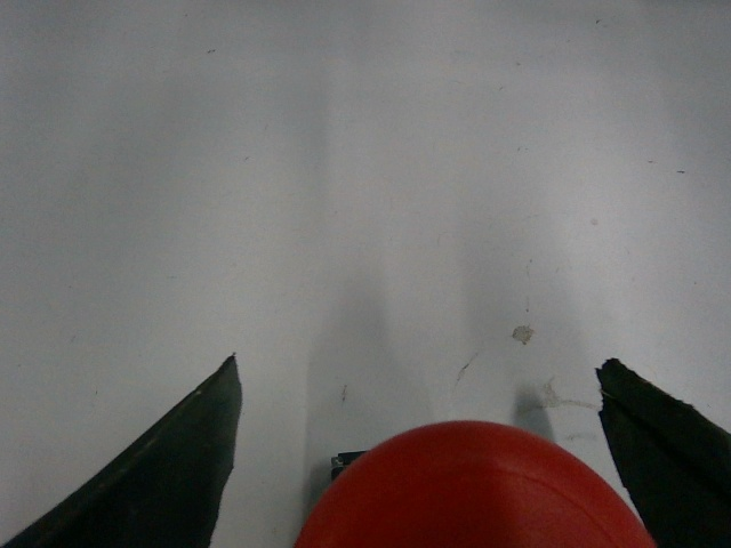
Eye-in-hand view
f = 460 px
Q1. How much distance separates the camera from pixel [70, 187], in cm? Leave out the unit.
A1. 13.2

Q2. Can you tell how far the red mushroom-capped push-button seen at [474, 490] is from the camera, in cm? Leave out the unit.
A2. 6.3

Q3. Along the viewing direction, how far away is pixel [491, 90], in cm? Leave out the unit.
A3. 14.9

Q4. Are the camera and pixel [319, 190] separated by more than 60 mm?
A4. Yes.

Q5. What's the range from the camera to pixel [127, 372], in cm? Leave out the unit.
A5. 11.3

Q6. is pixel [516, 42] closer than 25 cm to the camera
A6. Yes.

